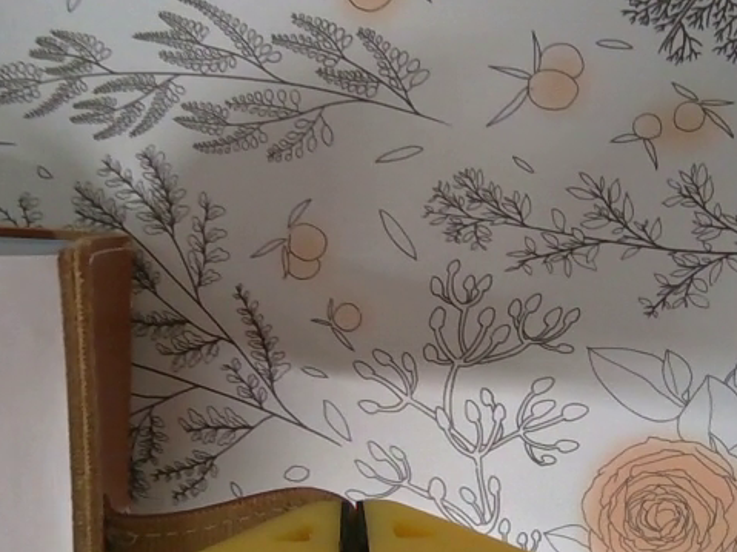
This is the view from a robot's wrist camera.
What distance is pixel (451, 176) from the camera at (cm)?
Answer: 14.1 cm.
What distance is pixel (217, 31) from the camera at (cm)?
Answer: 14.3 cm.
What distance is pixel (720, 172) from the camera at (cm)?
Answer: 13.7 cm.
What distance is pixel (445, 166) from the camera at (cm)?
Answer: 14.1 cm.
What distance is pixel (282, 62) from the camera at (cm)?
Answer: 14.2 cm.
What distance is pixel (542, 109) from the camera at (cm)?
Answer: 13.9 cm.
What's the z-distance of pixel (510, 172) from the camera (cm)?
Answer: 14.0 cm.
